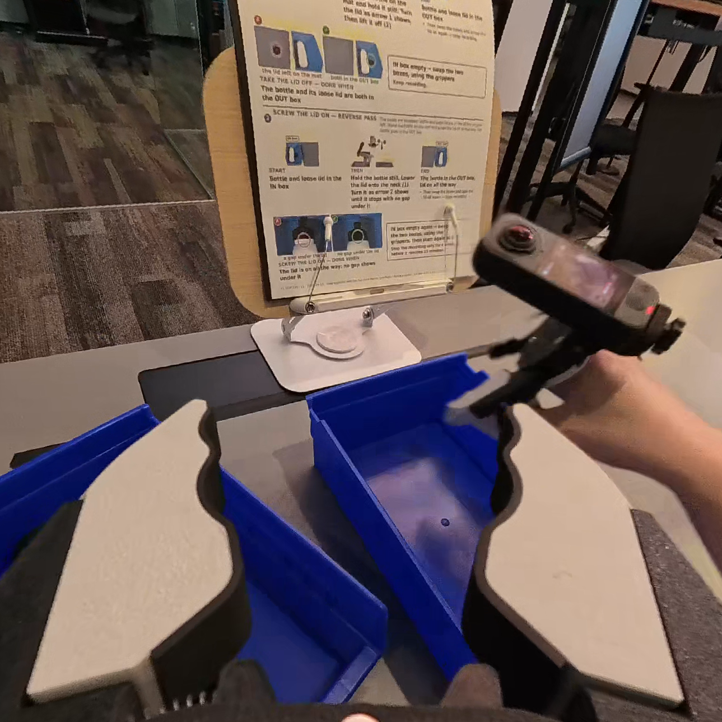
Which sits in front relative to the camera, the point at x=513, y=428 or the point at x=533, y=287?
The point at x=513, y=428.
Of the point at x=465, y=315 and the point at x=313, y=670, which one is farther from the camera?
The point at x=465, y=315.
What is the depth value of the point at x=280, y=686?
32.6 cm.
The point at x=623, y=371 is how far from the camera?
29.8 cm.
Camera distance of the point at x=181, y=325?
187.0 cm.
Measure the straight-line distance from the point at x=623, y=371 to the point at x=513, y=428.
22.9 cm.
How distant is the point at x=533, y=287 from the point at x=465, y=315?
53.4 cm.
